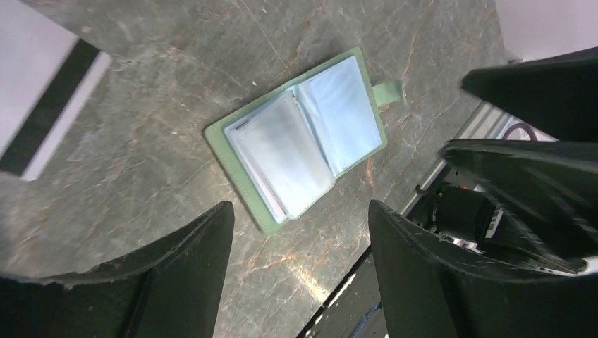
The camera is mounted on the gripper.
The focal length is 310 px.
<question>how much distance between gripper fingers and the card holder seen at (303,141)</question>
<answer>12 centimeters.</answer>
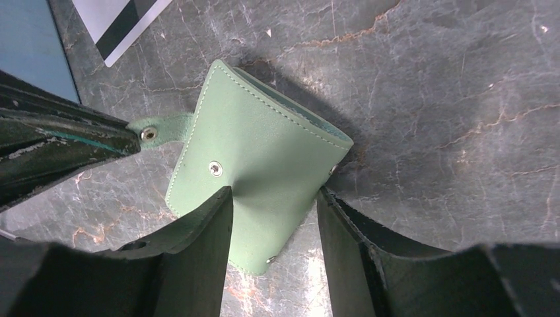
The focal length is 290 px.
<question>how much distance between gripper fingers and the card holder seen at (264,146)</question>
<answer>3 centimeters.</answer>
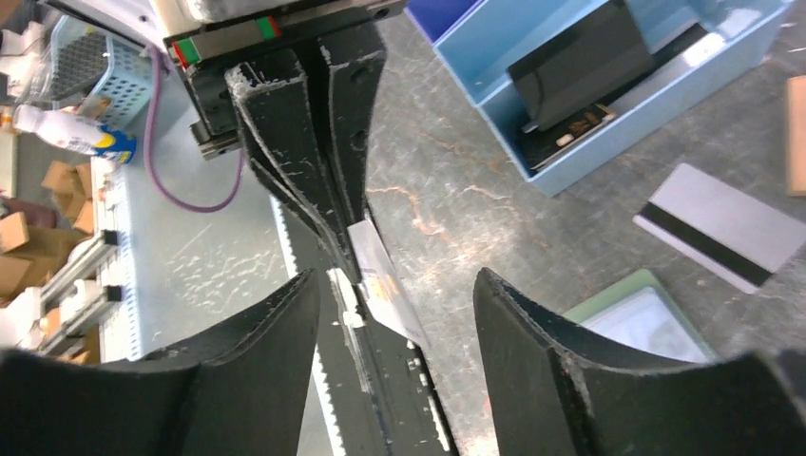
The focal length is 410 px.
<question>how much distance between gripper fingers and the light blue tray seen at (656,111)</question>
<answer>23 centimeters.</answer>
